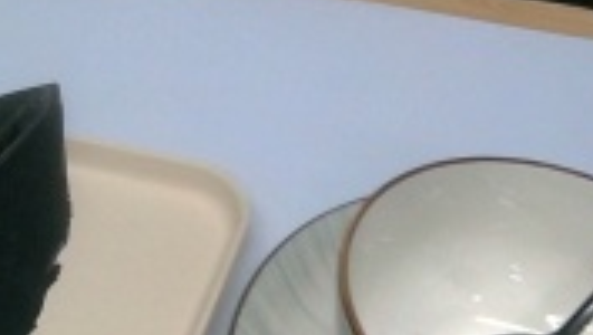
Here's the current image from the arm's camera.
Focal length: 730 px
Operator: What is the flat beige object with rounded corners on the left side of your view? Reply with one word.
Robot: Tray
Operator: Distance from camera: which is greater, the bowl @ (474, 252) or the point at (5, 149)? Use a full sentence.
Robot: Looking at the bowl @ (474, 252) and the point at (5, 149), the one further back is the bowl @ (474, 252).
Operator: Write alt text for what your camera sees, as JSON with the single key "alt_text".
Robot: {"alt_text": "A beige tray, a plate and a brown-rimmed bowl on a pale blue surface, with a dark object at the left edge."}
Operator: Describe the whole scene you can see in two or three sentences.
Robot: A beige tray sits on the left of a pale blue surface, partly covered by a dark object at the left edge. On the right, a pale bowl with a brown rim sits over part of a plate, and a thin dark object shows at the lower right. A strip of wood-coloured edging runs along the upper right.
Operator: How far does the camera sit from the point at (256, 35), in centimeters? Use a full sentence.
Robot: From where the picture was taken, the point at (256, 35) is about 45.2 cm away.
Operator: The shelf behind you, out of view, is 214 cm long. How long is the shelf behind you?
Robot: 214 cm
